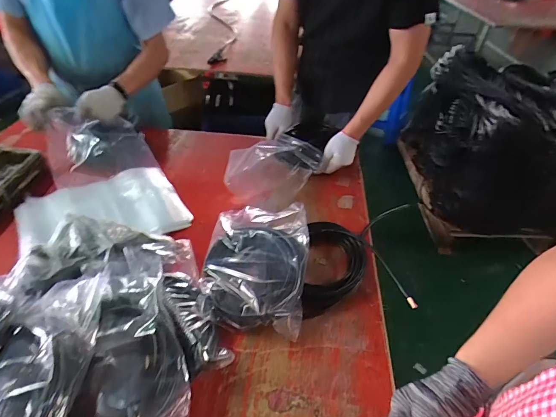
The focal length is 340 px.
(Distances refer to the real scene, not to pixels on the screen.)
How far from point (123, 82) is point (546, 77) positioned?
181.2 centimetres

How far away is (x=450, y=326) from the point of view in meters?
1.483

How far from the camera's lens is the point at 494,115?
137.0 cm

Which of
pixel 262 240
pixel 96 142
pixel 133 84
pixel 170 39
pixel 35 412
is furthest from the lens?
pixel 170 39

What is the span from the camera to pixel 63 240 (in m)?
0.713

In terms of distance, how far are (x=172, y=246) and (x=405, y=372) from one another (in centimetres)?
103.4

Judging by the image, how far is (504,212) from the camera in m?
1.446

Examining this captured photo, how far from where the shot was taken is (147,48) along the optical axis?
1.053m

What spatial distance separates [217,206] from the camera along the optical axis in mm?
922

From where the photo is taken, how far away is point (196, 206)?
2.981 ft

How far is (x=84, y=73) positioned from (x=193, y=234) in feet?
2.113

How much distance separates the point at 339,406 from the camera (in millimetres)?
572

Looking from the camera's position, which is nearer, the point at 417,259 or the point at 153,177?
the point at 153,177

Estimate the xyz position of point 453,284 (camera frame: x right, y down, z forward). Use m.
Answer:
(0.809, 0.349, 1.538)

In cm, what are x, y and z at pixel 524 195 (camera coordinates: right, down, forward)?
(100.7, -5.1, 136.0)

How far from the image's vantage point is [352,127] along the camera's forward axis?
3.129 ft

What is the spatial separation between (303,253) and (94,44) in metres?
0.890

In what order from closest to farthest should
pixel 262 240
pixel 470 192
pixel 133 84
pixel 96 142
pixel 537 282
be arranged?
pixel 537 282, pixel 262 240, pixel 96 142, pixel 133 84, pixel 470 192

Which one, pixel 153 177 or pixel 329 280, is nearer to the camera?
pixel 329 280

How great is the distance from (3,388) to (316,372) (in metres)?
0.467

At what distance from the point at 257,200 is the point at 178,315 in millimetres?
418

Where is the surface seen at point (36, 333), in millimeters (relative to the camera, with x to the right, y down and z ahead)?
(-359, 187, 510)

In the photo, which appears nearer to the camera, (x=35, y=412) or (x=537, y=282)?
(x=537, y=282)
